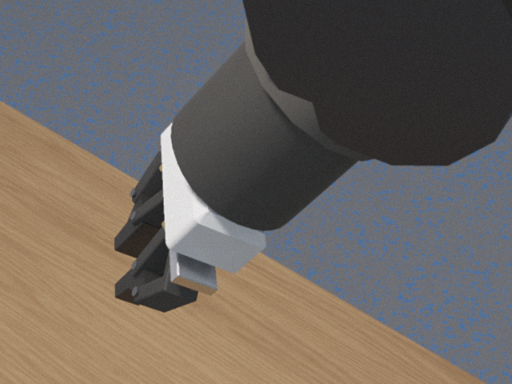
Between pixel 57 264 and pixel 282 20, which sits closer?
pixel 282 20

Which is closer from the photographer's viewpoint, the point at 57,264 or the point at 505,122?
the point at 505,122

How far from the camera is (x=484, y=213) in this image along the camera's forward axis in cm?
206.8

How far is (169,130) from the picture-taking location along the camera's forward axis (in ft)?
1.56

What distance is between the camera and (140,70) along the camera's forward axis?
2.42 metres

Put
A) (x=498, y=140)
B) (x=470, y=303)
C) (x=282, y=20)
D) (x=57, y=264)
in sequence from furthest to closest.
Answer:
(x=498, y=140) → (x=470, y=303) → (x=57, y=264) → (x=282, y=20)

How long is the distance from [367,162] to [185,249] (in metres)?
1.76

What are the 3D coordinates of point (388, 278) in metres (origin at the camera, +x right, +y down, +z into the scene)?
(0.252, 0.165, 1.949)

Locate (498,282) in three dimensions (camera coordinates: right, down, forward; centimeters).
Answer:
(46.0, 17.0, 193.9)

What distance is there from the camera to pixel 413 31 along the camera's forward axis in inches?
13.19

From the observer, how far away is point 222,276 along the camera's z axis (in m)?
0.90

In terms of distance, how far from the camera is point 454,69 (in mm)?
336

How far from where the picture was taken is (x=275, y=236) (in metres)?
2.03

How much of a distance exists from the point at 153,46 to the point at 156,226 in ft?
6.67

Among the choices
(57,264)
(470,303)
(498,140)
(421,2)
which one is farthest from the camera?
(498,140)

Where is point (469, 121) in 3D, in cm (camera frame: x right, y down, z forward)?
(7.2, -2.4, 34.6)

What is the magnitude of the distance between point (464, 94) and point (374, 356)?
0.53 meters

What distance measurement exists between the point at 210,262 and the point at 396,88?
0.13m

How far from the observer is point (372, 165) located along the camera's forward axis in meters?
2.17

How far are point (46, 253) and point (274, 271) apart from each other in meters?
0.21

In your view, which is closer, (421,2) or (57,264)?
(421,2)

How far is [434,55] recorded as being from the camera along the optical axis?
1.105 ft

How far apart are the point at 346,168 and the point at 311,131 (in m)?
0.04
